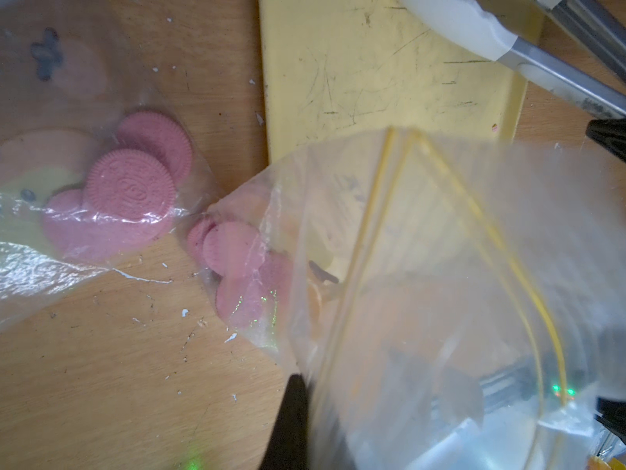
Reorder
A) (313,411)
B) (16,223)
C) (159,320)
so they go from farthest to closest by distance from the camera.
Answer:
(159,320) > (16,223) > (313,411)

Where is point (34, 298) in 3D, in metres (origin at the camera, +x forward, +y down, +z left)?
(0.160, 0.038, 0.180)

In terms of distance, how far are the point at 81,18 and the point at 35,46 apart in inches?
1.03

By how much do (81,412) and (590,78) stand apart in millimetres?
419

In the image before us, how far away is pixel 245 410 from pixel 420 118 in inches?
11.86

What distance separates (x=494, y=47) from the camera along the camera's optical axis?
0.168 meters

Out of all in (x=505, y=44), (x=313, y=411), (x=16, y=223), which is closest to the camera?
(x=313, y=411)

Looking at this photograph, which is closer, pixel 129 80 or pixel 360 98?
pixel 129 80

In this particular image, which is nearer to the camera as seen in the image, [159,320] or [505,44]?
[505,44]

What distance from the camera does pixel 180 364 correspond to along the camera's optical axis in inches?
8.54

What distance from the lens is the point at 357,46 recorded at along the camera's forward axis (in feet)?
0.598

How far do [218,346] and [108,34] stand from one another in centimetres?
21.3

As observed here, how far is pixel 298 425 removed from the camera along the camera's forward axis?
0.218 ft

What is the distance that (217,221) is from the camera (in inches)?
6.58

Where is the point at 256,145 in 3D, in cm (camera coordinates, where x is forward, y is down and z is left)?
(18.1, -5.8, 3.9)

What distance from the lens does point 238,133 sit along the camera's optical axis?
174 millimetres

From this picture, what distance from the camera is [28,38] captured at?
0.124 metres

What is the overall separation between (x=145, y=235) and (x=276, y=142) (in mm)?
104

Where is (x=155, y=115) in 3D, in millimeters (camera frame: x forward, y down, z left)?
(154, -67, 95)

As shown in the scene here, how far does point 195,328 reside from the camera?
21.1 cm

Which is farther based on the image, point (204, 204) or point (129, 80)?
point (204, 204)

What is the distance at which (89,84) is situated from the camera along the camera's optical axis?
5.44 inches

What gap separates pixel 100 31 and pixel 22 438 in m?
0.274
